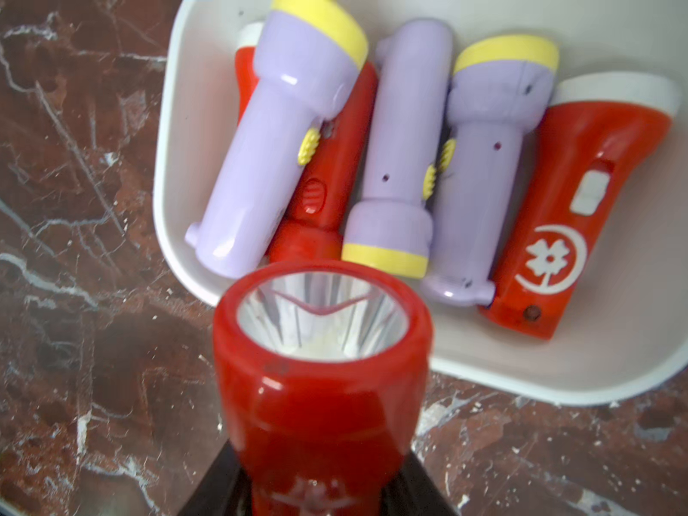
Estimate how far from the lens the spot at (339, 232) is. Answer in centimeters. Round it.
around 17 cm
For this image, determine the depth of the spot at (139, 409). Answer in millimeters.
around 230 mm
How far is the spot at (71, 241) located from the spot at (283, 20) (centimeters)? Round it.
around 25 cm
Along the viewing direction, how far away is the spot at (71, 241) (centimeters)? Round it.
around 22 cm
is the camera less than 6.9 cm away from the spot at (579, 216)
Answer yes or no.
no
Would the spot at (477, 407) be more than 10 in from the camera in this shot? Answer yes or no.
no
